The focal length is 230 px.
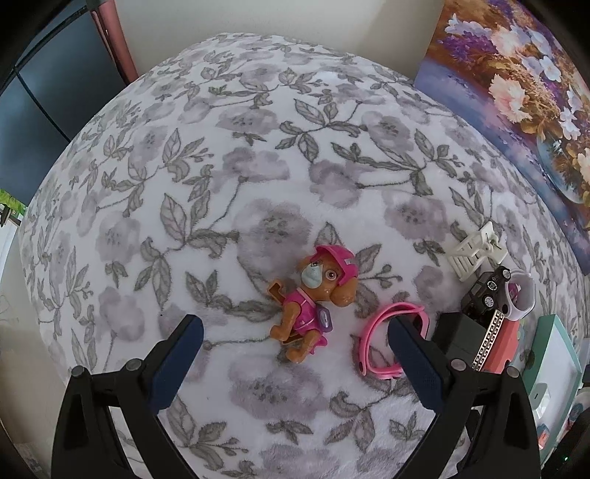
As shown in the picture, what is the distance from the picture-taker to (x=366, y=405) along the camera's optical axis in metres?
0.145

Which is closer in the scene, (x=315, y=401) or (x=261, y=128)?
(x=315, y=401)

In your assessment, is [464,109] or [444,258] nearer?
[444,258]

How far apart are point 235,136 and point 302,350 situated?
0.219m

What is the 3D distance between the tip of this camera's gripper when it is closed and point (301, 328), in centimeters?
2.2

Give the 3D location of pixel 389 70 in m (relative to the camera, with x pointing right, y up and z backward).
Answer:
(0.171, 0.329, -0.279)

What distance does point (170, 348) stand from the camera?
2.99 inches

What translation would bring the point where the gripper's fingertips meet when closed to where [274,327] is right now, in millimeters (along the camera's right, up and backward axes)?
(-13, -13, -11)

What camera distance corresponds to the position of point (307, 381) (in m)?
0.152

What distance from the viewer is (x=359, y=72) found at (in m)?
0.270

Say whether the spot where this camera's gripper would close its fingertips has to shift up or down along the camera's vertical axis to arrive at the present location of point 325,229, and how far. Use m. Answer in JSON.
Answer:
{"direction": "up", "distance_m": 0.055}

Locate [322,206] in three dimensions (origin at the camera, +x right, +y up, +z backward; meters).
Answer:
(0.025, 0.040, -0.192)

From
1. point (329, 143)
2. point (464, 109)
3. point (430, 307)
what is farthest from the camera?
point (464, 109)

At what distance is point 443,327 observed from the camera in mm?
152

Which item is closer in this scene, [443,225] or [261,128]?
[443,225]

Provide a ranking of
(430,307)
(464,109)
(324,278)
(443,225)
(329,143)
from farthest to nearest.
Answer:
(464,109) → (329,143) → (443,225) → (430,307) → (324,278)

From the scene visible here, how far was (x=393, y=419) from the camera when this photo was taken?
0.140 metres

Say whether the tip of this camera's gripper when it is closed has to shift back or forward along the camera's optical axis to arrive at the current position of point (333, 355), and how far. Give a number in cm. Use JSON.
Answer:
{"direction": "forward", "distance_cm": 2.8}

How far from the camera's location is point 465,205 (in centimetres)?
19.9

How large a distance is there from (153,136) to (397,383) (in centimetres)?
38.1

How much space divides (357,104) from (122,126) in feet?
1.175

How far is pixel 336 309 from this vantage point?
169 millimetres

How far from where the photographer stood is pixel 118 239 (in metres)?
0.184

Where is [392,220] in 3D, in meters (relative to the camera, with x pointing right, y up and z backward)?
(0.089, 0.029, -0.190)

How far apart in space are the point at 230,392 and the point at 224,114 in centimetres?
29.5

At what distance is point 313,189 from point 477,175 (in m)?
0.231

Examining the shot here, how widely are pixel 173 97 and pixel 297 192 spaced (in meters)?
0.275
